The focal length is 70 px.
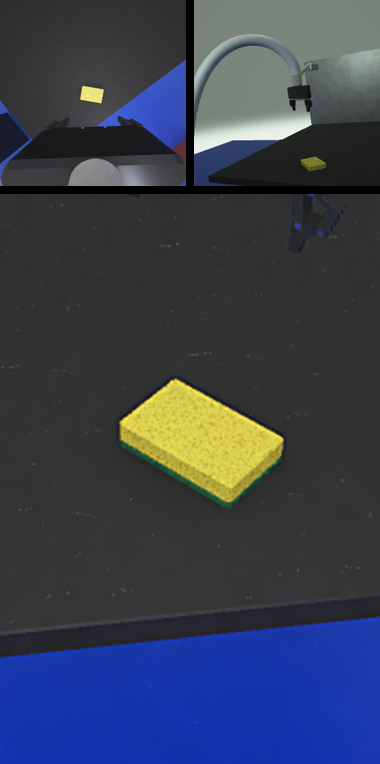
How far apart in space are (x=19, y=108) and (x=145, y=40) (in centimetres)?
78.8

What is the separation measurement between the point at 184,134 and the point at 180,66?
125.4 centimetres

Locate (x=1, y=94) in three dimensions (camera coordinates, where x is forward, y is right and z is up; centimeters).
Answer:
(41.3, -51.5, -0.9)

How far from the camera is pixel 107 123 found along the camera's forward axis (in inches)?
54.11

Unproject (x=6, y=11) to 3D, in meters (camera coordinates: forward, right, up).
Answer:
(0.374, -0.463, 0.436)

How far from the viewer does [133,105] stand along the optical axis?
52.60 inches

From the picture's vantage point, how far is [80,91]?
0.402 metres

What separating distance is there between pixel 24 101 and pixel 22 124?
0.428 feet

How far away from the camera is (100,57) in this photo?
1.258ft

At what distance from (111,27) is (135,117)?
143.9 cm

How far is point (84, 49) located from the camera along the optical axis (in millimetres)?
382

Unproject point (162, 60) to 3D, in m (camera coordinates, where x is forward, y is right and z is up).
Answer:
(0.378, 0.373, 0.173)

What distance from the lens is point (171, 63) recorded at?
37.8 cm

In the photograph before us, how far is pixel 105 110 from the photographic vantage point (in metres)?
0.407

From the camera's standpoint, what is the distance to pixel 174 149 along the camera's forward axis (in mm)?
1359

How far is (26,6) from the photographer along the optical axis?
370mm

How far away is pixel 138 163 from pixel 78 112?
0.373m

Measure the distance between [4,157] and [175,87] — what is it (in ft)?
9.572
